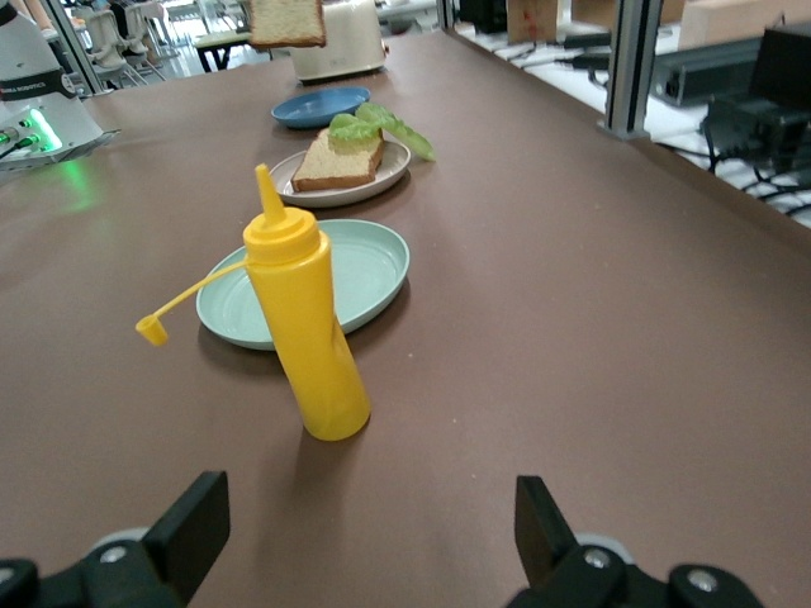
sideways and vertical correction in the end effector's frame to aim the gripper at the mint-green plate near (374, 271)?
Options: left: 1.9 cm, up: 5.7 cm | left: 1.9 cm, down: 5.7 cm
left: 1.9 cm, up: 5.7 cm
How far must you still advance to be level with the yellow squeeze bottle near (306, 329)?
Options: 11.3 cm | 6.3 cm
11.3 cm
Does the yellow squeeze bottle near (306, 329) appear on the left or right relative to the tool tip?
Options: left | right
left
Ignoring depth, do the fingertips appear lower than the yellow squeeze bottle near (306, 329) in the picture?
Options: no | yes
yes
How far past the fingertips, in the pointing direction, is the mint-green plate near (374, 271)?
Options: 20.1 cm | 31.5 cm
31.5 cm
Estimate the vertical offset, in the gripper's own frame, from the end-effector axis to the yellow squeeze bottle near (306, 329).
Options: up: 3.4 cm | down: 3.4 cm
up: 3.4 cm
